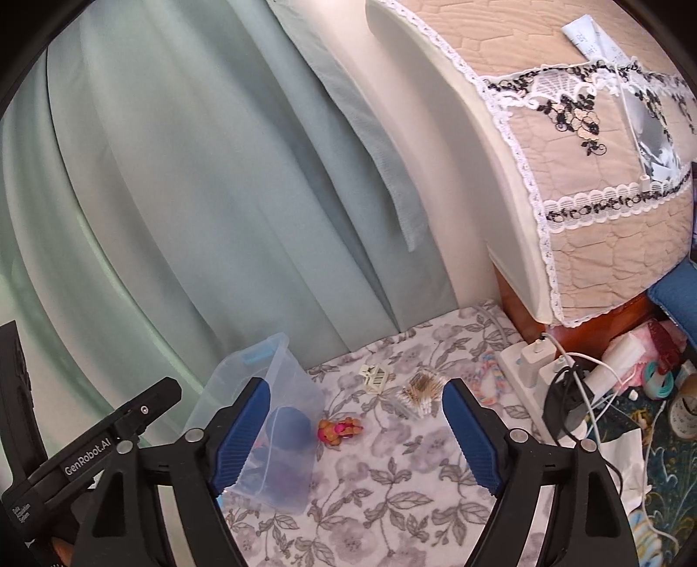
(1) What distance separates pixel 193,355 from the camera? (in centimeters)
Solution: 52.2 centimetres.
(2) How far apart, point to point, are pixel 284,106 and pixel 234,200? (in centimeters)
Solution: 17.5 centimetres.
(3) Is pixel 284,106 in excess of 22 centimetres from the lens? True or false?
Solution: True.
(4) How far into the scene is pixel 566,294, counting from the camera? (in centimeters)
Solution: 23.9 centimetres.
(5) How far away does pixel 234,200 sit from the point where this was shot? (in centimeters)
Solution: 40.7 centimetres.
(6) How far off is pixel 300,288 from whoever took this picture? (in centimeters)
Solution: 49.8 centimetres.
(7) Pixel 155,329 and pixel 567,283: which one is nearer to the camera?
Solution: Pixel 567,283.
